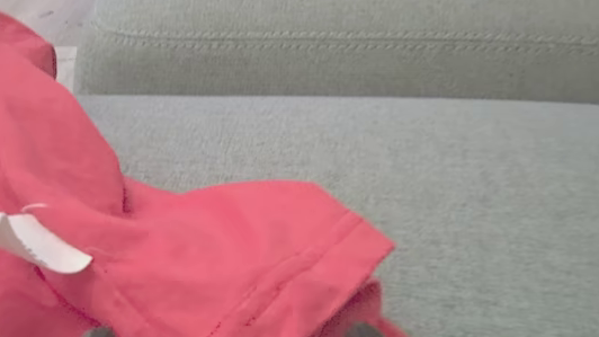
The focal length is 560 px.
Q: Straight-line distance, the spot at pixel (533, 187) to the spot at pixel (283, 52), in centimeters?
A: Best guess: 23.0 centimeters.
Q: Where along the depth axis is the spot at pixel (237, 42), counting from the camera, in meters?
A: It's roughly 0.423 meters from the lens.
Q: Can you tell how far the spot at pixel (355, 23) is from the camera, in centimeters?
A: Roughly 41.4 centimeters from the viewpoint.
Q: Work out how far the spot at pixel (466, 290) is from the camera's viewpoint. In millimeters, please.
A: Roughly 181 millimeters from the viewpoint.
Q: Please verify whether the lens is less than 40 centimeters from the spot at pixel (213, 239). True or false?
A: true
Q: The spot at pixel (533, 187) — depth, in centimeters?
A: About 22.7 centimeters from the camera.
